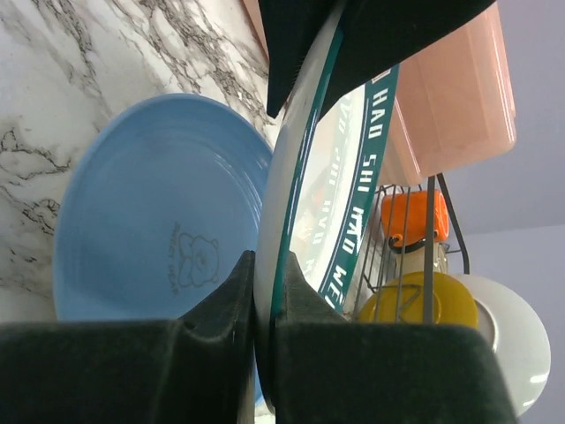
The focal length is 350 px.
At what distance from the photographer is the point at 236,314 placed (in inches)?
3.22

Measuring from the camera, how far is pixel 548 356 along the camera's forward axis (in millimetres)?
344

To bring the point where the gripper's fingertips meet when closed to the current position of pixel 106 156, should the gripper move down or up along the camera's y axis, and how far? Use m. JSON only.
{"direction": "up", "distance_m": 0.047}

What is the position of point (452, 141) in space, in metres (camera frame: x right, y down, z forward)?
(0.169, -0.073, 0.348)

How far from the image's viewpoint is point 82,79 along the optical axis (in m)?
0.204

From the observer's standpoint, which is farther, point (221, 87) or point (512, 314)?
point (512, 314)

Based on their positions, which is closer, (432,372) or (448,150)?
(432,372)

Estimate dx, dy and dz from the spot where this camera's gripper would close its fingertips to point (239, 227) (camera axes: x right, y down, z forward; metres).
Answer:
(-0.028, -0.009, 0.115)

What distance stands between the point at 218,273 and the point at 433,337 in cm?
21.6

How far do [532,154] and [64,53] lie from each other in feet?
2.471

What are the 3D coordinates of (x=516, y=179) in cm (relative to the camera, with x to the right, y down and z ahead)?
(47.6, -7.0, 70.3)

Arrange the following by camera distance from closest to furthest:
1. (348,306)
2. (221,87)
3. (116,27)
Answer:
(116,27), (221,87), (348,306)

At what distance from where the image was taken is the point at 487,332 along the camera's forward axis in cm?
36.7

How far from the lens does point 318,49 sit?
8.4 centimetres

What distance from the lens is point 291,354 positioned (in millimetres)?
32

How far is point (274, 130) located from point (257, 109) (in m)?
0.031

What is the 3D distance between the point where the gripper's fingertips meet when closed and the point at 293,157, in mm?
74

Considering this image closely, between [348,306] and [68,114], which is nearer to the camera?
[68,114]

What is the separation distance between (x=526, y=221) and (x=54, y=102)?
0.900 metres

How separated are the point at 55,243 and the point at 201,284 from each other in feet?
0.345

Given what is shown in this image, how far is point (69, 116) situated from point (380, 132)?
0.188 meters

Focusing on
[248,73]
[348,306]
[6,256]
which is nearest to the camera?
[6,256]

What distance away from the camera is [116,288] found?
0.576 feet

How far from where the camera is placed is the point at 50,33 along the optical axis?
0.631 feet

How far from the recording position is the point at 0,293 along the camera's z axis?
0.155 metres

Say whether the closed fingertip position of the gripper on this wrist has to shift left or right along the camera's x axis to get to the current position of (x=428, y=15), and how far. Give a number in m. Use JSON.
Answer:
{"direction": "right", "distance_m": 0.034}

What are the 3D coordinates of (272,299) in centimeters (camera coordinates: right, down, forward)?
(-0.3, 2.2, 8.9)
